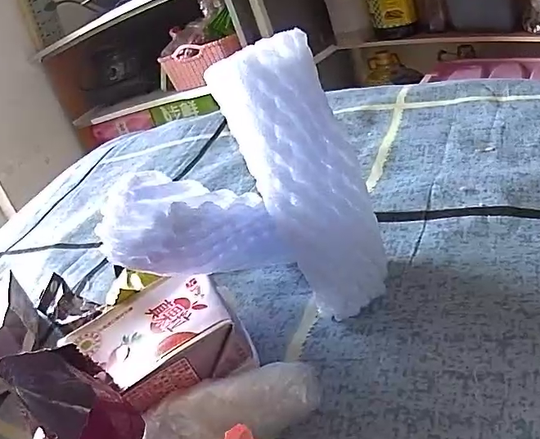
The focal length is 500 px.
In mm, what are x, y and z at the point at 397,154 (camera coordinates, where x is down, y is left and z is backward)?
(-43, -79, -311)

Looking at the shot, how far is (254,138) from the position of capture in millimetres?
158

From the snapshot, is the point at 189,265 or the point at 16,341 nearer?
the point at 189,265

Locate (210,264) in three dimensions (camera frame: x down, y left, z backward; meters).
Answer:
(0.014, 0.019, -0.164)

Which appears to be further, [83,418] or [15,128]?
[15,128]

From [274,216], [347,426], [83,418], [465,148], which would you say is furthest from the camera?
[465,148]

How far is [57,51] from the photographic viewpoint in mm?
1320

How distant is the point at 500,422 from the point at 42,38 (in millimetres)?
1555

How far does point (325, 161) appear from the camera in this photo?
17.2 cm

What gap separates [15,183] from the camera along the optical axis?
134.5cm

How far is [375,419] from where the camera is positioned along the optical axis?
15.0cm

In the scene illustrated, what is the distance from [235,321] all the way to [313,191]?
0.05 meters

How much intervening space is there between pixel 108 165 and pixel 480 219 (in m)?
0.40

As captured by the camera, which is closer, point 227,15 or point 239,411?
point 239,411

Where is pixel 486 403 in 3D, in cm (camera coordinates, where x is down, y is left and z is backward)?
(5.6, -6.8, -14.0)

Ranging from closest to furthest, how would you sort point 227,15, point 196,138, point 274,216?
point 274,216
point 196,138
point 227,15

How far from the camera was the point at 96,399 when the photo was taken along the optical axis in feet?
0.42

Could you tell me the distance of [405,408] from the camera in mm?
150

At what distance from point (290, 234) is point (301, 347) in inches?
1.82

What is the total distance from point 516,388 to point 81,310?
0.735 ft

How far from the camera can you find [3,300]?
0.845ft

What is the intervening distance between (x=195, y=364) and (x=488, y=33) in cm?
113.8

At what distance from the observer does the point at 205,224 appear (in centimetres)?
15.9
